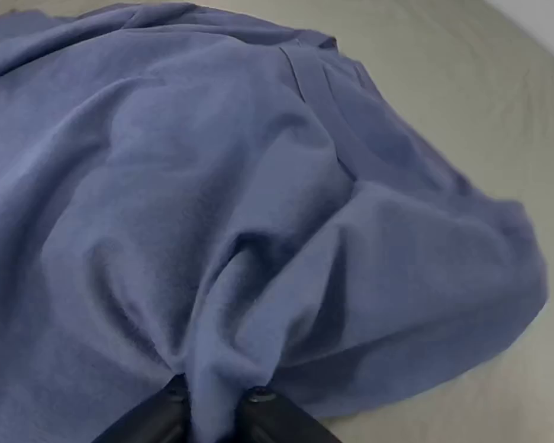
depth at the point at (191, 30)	19.6 centimeters
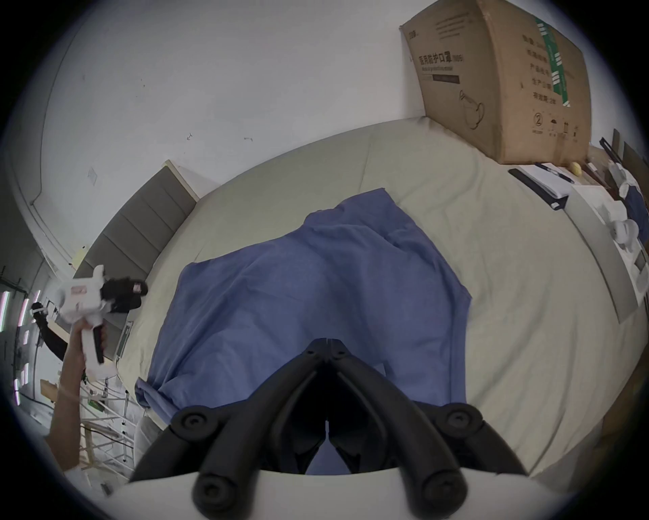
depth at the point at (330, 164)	57.1 centimeters
